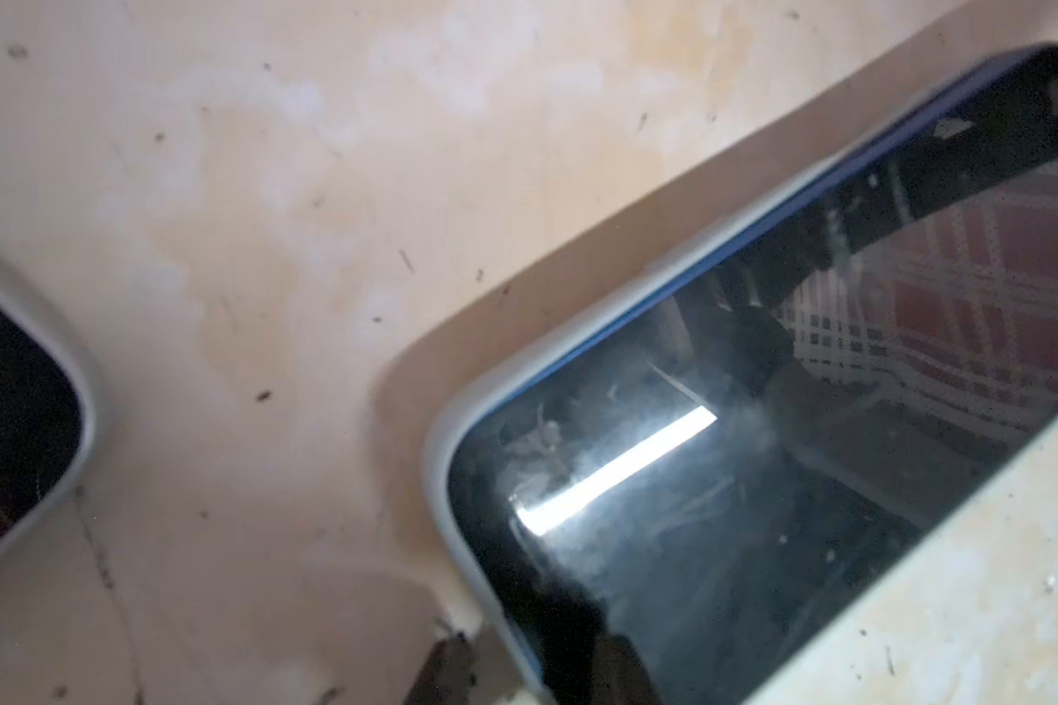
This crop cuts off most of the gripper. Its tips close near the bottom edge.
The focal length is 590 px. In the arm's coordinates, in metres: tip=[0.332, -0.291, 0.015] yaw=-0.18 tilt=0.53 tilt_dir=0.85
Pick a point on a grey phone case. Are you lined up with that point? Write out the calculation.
Grey phone case: at (438, 481)
Where the gripper would land: (524, 678)
Error right in the picture ≈ -0.014 m
Error up in the picture ≈ 0.031 m
Picture right, in the arm's axes = (cos(yaw), sin(yaw)) = (cos(-0.18), sin(-0.18)) = (0.984, -0.179)
Picture up, in the arm's axes = (-sin(yaw), cos(yaw)) = (0.179, 0.984)
Move = error right × picture right + error up × picture up = -0.014 × (0.984, -0.179) + 0.031 × (0.179, 0.984) = (-0.008, 0.033) m
Target = tip + move = (0.332, -0.291) + (-0.008, 0.033) = (0.324, -0.258) m
Length of the move = √((-0.008)² + 0.033²) = 0.034 m
Lined up (within 0.02 m)? 0.034 ≥ 0.02, so no
